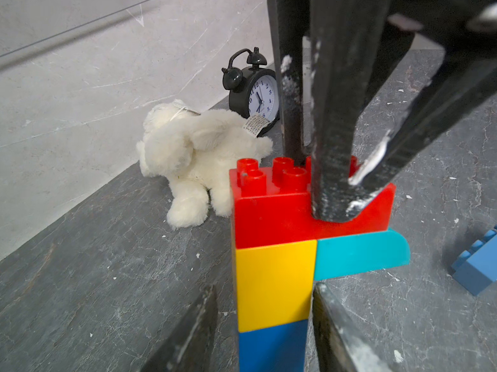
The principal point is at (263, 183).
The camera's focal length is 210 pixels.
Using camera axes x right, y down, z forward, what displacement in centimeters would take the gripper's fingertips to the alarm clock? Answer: (-1.7, -18.8, 26.8)
